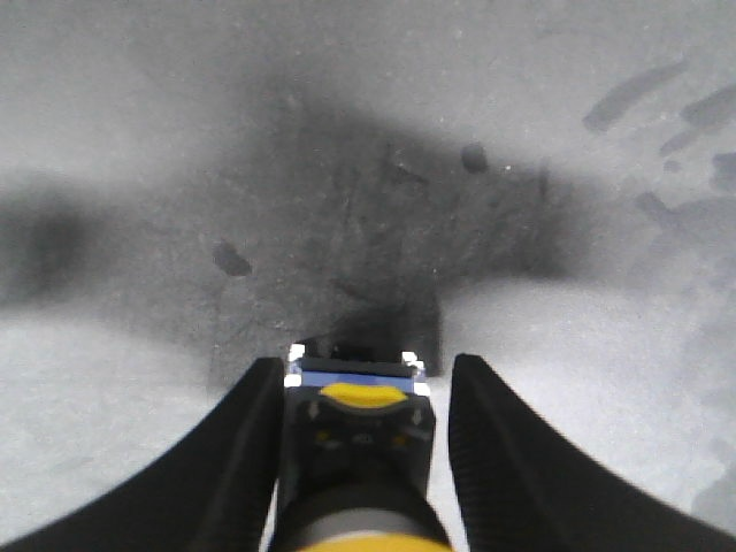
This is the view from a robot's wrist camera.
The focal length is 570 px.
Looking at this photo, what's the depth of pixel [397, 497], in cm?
Somewhere near 8.7 centimeters.
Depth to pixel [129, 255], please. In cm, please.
Estimated at 13.1 centimeters.
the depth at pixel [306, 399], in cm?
It's 9.9 centimeters away.
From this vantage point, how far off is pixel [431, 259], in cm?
The camera is 13.6 centimeters from pixel [431, 259].
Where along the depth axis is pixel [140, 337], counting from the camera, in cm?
13.5 centimeters or so.
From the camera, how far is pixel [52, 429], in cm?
Maybe 13.8 centimeters.
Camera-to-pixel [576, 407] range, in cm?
Somewhere near 14.5 centimeters.
